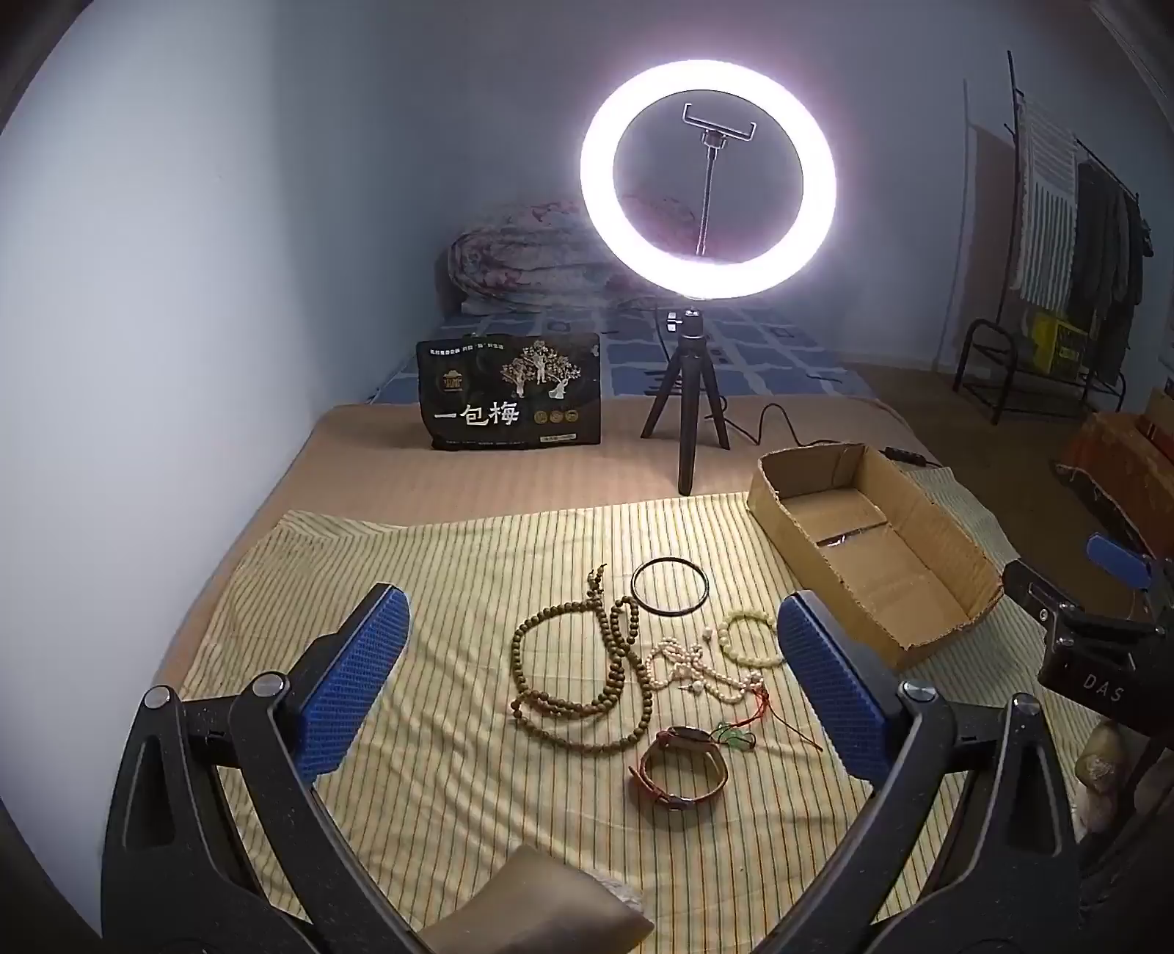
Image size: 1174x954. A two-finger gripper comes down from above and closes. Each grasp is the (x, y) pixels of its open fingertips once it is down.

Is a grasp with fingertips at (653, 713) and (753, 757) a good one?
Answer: No

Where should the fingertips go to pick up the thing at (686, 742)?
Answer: [[632, 747], [736, 792]]

